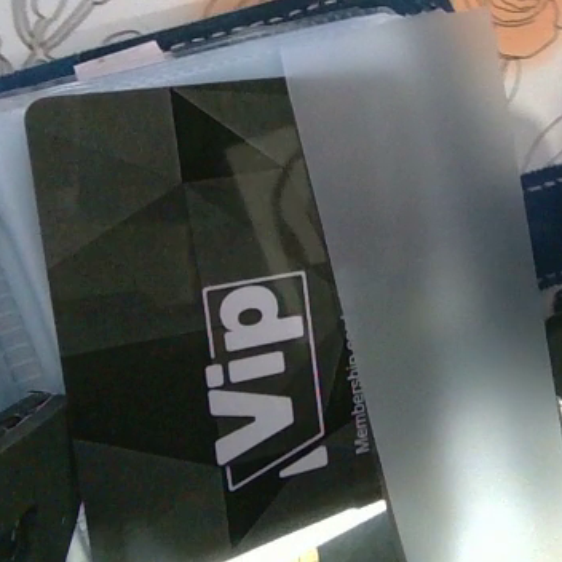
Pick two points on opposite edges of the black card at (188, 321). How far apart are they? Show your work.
Actual size ~ 3.7 cm
Opposite edges: (60, 342), (336, 297)
Size in pixels = sqrt((336 - 60)**2 + (342 - 297)**2) = 280 px
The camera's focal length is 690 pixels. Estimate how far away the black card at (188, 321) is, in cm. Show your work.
Distance from the camera = focal length * actual size / size in pixels = 690 * 3.7 / 280 = 9.1 cm
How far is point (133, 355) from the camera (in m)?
0.092
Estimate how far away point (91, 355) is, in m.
0.091
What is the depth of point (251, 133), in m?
0.094
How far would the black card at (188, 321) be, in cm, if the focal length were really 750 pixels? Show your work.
Distance from the camera = focal length * actual size / size in pixels = 750 * 3.7 / 280 = 9.9 cm
